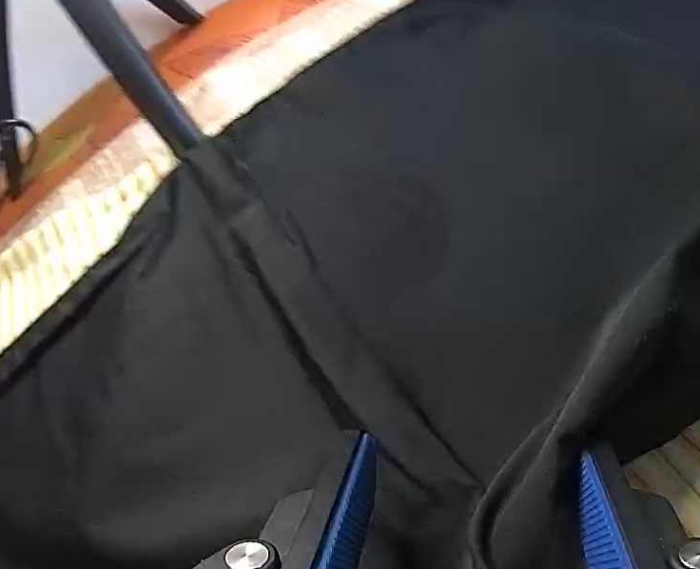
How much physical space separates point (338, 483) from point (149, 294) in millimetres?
133

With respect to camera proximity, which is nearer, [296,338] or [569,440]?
[569,440]

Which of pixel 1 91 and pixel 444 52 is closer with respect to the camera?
pixel 444 52

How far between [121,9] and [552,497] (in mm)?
364

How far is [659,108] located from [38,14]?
344 mm

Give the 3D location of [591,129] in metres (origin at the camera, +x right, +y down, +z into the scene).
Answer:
(0.084, -0.056, 0.191)

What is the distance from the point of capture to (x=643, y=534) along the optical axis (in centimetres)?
7.3

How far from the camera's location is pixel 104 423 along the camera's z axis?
182 mm

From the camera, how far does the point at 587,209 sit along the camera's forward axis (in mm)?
173

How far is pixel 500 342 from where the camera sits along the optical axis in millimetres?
157

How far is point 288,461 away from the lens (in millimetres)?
150

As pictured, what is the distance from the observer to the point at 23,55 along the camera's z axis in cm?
30.8

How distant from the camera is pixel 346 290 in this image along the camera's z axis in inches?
7.17

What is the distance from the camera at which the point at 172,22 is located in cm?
35.2

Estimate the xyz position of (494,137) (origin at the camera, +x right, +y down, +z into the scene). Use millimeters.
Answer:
(50, -53, 201)

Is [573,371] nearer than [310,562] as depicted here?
No

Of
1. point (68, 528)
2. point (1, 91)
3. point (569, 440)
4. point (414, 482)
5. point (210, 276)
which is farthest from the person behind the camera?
point (1, 91)

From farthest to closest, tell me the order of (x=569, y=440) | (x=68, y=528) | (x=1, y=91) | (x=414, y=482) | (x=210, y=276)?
(x=1, y=91) > (x=210, y=276) > (x=68, y=528) > (x=414, y=482) > (x=569, y=440)

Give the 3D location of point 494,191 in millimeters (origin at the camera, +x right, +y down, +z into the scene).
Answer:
(47, -31, 188)

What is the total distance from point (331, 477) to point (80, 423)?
125 mm

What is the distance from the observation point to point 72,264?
0.794 ft

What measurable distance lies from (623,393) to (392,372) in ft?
0.213

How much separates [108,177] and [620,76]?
0.780 feet
